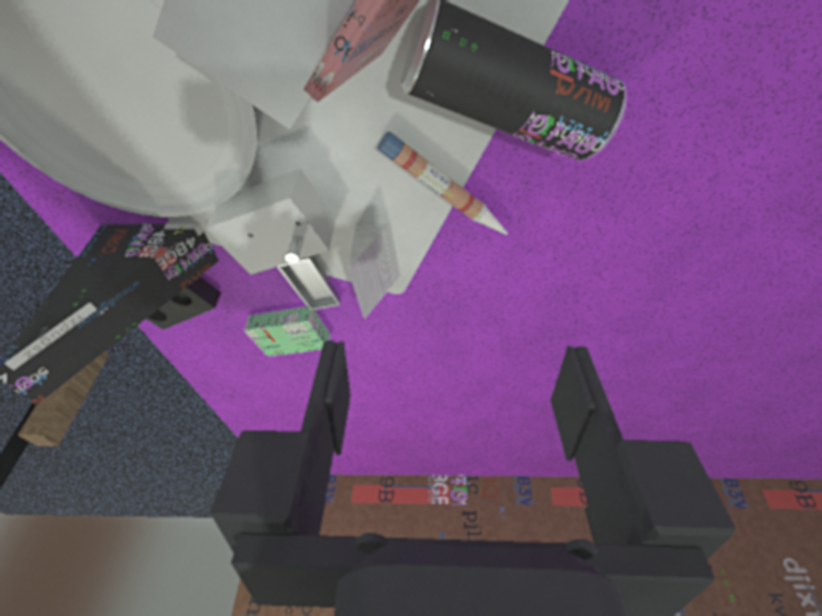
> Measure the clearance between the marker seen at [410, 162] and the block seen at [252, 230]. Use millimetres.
Around 69 mm
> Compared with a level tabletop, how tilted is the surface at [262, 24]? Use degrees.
Around 0°
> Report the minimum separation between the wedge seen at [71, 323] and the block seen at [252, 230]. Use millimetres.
Around 37 mm
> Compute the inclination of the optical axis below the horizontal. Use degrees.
Around 40°
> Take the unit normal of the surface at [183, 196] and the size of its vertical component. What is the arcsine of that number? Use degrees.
Around 69°
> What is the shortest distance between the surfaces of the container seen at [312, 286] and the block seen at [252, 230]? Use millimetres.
Around 21 mm
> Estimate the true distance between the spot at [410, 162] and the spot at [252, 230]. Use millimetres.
Around 139 mm
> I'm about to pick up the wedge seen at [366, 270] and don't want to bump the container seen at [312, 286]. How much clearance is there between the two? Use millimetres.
Around 41 mm
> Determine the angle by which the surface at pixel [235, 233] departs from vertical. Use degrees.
Around 90°
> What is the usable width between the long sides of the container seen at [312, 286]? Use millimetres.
Around 32 mm
